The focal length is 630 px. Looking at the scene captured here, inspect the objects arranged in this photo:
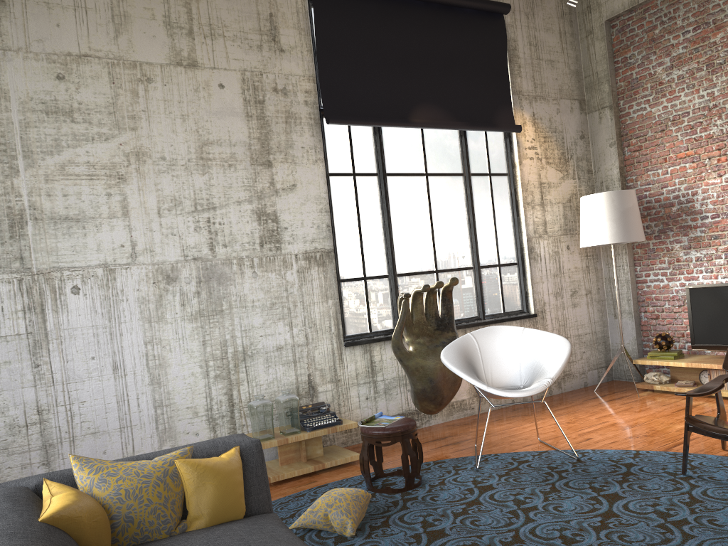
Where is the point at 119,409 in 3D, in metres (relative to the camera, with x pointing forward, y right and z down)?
(4.96, -1.93, 0.91)

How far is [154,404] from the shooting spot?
16.7 feet

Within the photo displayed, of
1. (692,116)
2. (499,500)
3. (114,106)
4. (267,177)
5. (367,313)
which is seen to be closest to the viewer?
(499,500)

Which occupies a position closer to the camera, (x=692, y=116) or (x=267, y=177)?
(x=267, y=177)

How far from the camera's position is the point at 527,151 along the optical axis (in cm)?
732

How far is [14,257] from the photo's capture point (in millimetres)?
4643

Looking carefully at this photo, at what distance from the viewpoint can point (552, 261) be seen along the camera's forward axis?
7.44 metres

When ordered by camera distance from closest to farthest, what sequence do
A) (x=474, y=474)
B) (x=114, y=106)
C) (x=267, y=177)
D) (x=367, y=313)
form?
(x=474, y=474)
(x=114, y=106)
(x=267, y=177)
(x=367, y=313)

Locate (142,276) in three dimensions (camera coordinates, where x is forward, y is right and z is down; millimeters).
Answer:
(5095, -1791, -133)

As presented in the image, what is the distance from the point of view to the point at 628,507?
3.79 metres

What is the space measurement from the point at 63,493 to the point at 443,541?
2.09 meters

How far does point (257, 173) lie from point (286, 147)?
0.39 metres

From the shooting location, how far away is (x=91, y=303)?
489 centimetres

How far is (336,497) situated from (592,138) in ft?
19.3

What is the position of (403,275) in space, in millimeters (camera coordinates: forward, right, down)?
(6489, 406, -184)

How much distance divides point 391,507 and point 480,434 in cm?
195

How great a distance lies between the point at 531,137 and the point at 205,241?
4.09 meters

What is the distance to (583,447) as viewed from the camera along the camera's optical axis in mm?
5133

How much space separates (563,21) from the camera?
7723mm

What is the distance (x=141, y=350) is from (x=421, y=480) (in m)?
2.44

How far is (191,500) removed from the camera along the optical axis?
2603 mm

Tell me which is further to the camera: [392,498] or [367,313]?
[367,313]

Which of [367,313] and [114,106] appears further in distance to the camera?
[367,313]
